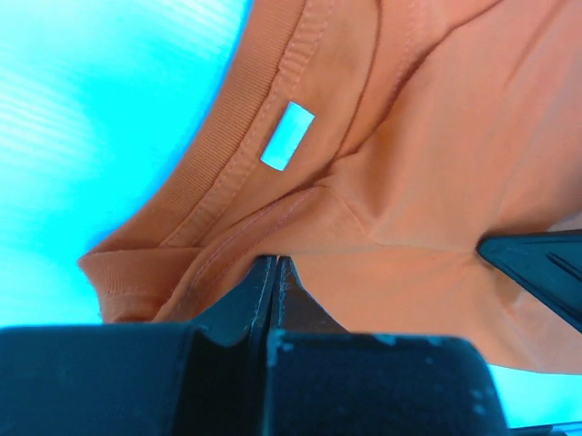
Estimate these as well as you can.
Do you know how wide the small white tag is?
approximately 1.0 cm
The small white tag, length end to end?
approximately 2.5 cm
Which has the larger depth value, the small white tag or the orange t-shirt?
the orange t-shirt
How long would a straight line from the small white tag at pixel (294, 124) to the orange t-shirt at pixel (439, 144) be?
approximately 7.5 cm
